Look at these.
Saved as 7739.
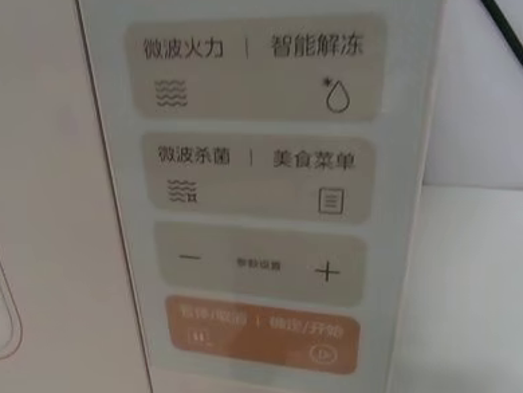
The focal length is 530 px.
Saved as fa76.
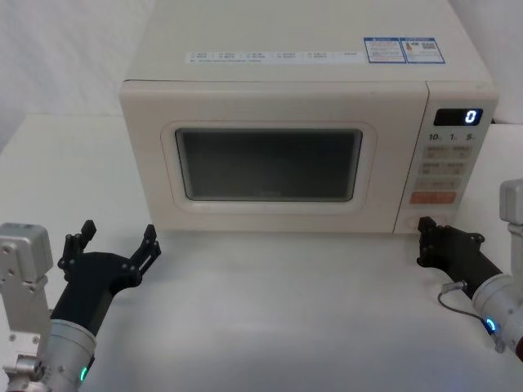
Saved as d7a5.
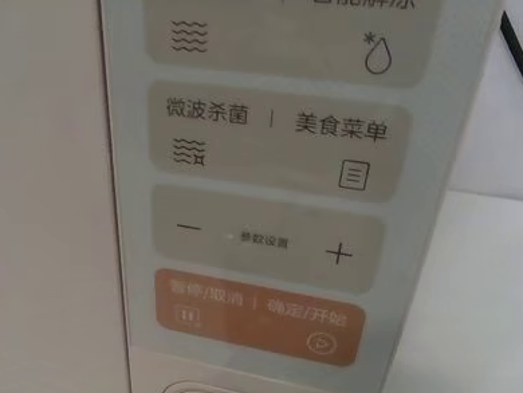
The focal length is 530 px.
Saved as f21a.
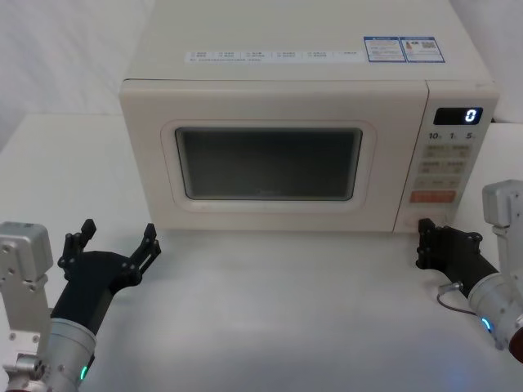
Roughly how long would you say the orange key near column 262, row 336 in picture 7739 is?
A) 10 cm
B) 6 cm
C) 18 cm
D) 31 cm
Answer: B
